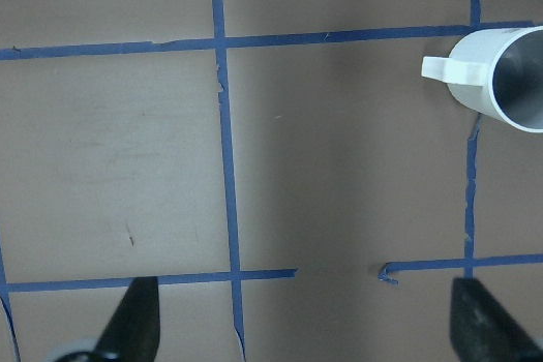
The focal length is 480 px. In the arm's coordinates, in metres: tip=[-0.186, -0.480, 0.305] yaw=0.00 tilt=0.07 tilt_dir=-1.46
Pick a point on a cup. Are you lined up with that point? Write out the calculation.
Cup: pixel (524, 77)
Spot straight below the gripper: (274, 121)
Error right in the picture ≈ 0.236 m
Error up in the picture ≈ 0.042 m
Picture right, in the arm's axes = (cos(yaw), sin(yaw)) = (cos(0.00), sin(0.00)) = (1.000, 0.000)
Picture up, in the arm's axes = (-sin(yaw), cos(yaw)) = (0.000, 1.000)
Move = error right × picture right + error up × picture up = 0.236 × (1.000, 0.000) + 0.042 × (0.000, 1.000) = (0.236, 0.042) m
New position = tip + move = (-0.186, -0.480) + (0.236, 0.042) = (0.050, -0.438) m
Length of the move = √(0.236² + 0.042²) = 0.240 m
Lined up (within 0.02 m)? 0.240 ≥ 0.02, so no
